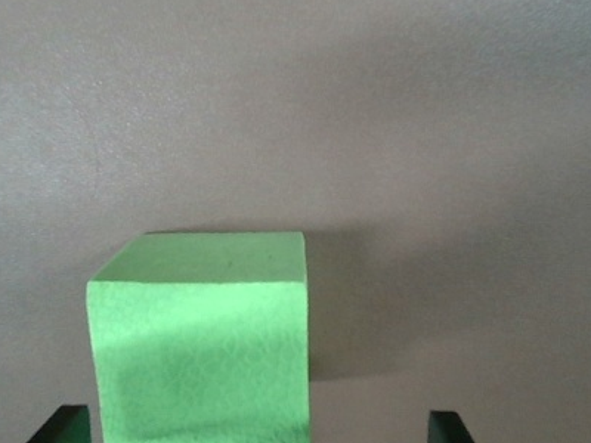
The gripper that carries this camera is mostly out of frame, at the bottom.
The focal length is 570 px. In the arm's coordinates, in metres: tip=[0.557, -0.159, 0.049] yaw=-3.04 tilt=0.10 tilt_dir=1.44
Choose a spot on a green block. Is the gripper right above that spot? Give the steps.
Green block: pixel (204, 359)
Where the gripper would land: (259, 439)
Gap right in the image ≈ -0.013 m
Gap up in the image ≈ 0.025 m
Image right, in the arm's axes = (cos(yaw), sin(yaw)) = (cos(-3.04), sin(-3.04)) = (-0.995, -0.101)
Image up, in the arm's axes = (-sin(yaw), cos(yaw)) = (0.101, -0.995)
Move = gap right × image right + gap up × image up = -0.013 × (-0.995, -0.101) + 0.025 × (0.101, -0.995) = (0.015, -0.024) m
Goal = tip + move = (0.557, -0.159) + (0.015, -0.024) = (0.572, -0.183) m
Distance to move = √(0.015² + (-0.024)²) = 0.028 m
Lined up (within 0.02 m)? 0.028 ≥ 0.02, so no
